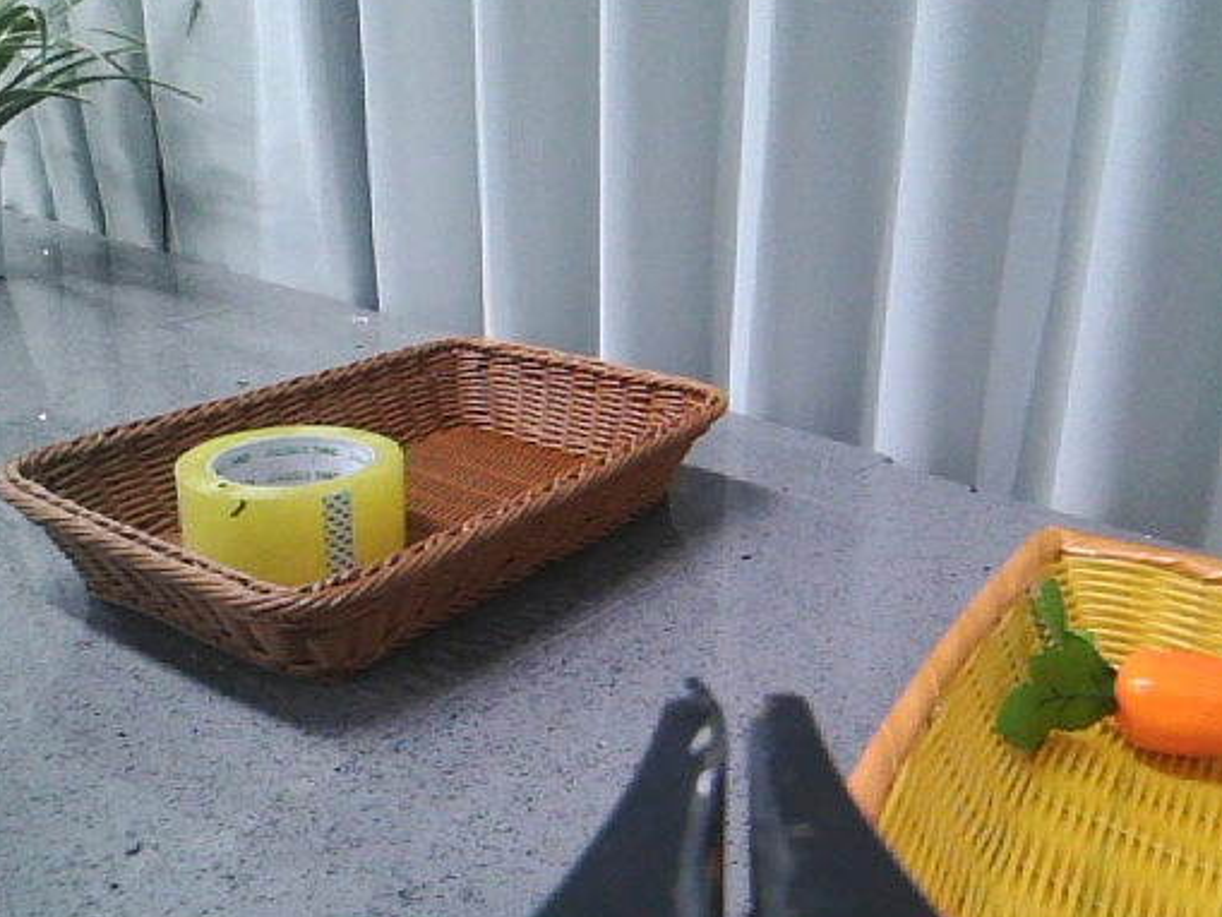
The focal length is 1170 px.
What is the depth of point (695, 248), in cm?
92.2
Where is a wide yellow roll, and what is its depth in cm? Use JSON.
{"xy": [289, 502], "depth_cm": 56.1}
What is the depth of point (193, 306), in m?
1.137
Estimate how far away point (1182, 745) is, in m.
0.470
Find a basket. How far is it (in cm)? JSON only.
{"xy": [538, 447], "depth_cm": 78.2}
